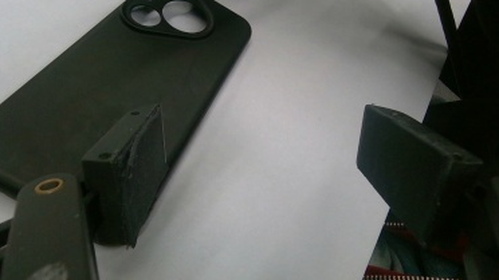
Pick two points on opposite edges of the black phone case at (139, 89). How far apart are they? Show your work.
True span ≈ 16.2 cm
Opposite edges: (12, 195), (232, 13)
Apparent span = √((232 − 12)² + (195 − 13)²) = 286 px
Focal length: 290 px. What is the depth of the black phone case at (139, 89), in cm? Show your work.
Depth = focal length × true span ÷ apparent span = 290 × 16.2 ÷ 286 = 16.4 cm
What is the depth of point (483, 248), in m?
0.060
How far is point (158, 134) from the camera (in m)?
0.095
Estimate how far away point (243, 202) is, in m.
0.152
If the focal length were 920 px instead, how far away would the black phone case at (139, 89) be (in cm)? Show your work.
Depth = focal length × true span ÷ apparent span = 920 × 16.2 ÷ 286 = 52.1 cm
